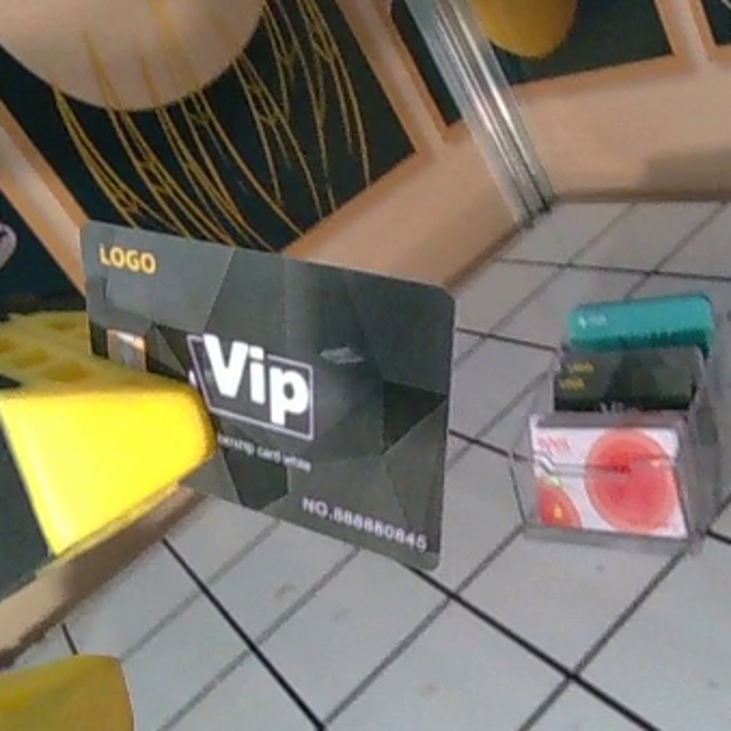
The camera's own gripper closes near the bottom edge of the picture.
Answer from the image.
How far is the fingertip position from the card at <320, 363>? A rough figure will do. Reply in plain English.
The distance separating the card at <320, 363> from the fingertips is 7 cm.
